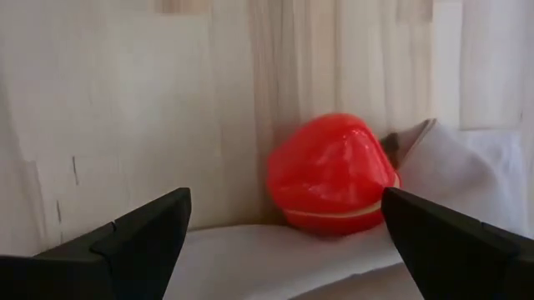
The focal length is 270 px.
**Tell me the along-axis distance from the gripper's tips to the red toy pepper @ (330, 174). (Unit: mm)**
15 mm.

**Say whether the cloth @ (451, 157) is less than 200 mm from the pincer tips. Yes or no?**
Yes.

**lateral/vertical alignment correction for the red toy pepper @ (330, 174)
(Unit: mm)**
19 mm right, 4 mm up.

